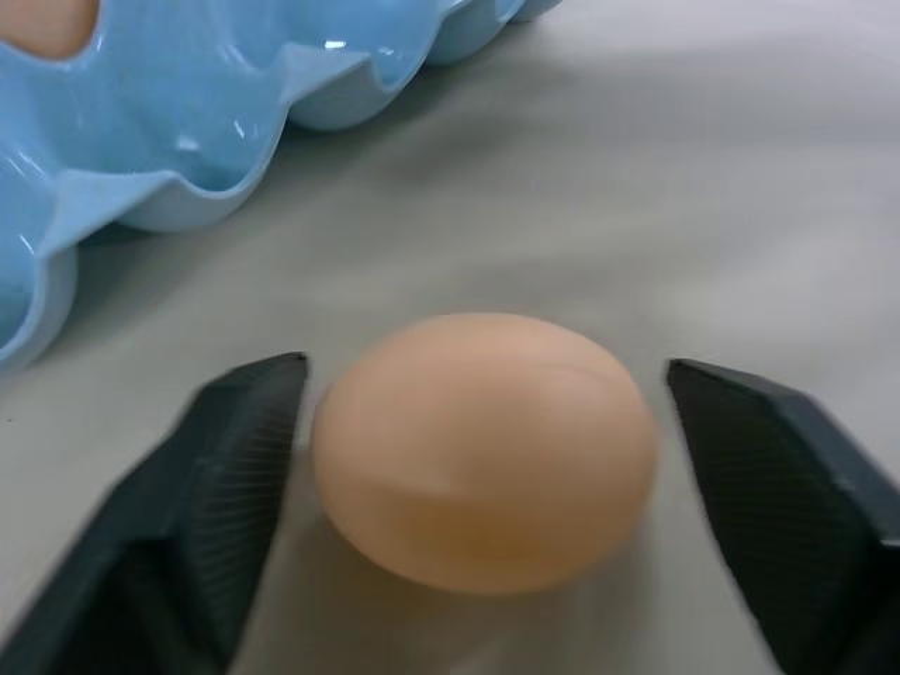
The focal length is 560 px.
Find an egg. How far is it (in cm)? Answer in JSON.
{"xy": [483, 449], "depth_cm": 7.3}
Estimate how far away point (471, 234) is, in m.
0.13
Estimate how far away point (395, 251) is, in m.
0.13
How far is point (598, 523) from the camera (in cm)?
7.5
